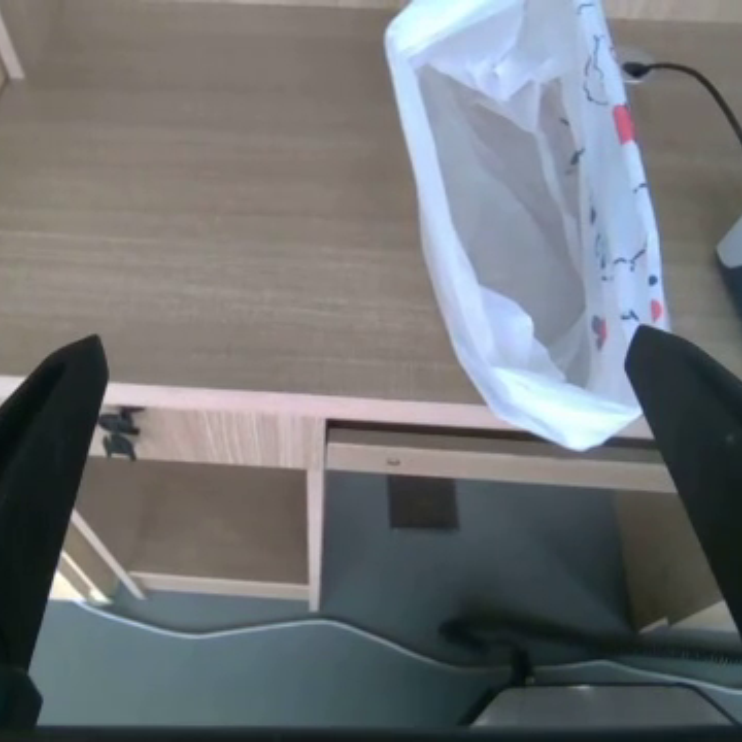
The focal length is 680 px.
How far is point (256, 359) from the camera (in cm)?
46.2
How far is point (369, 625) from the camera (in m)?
1.058
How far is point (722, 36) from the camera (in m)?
0.684
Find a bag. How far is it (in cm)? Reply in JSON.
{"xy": [532, 188], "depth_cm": 52.7}
